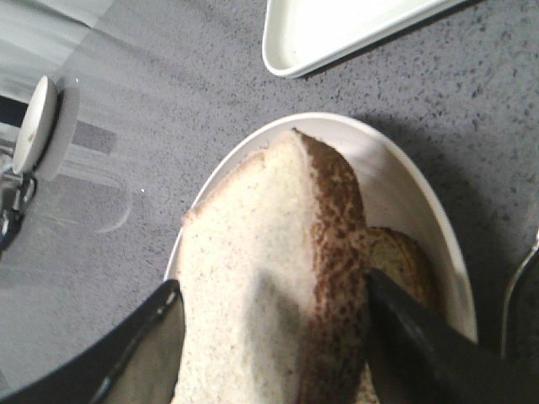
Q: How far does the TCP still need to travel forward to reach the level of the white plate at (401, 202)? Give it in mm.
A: Approximately 57 mm.
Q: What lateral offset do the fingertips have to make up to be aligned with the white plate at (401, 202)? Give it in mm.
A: Right 50 mm.
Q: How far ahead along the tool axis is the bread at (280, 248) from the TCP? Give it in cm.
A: Approximately 0.8 cm.
